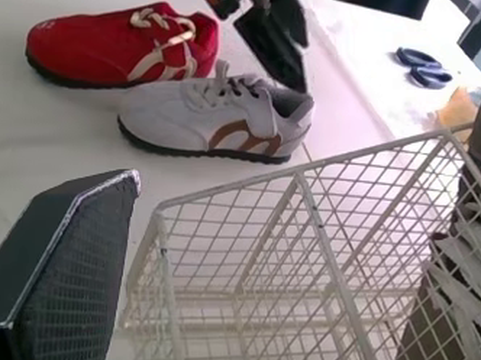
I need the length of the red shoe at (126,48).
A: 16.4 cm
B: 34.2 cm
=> A
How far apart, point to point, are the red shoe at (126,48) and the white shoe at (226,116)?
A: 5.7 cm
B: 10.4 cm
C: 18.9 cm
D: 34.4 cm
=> B
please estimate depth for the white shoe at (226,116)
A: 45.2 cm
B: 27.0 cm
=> A
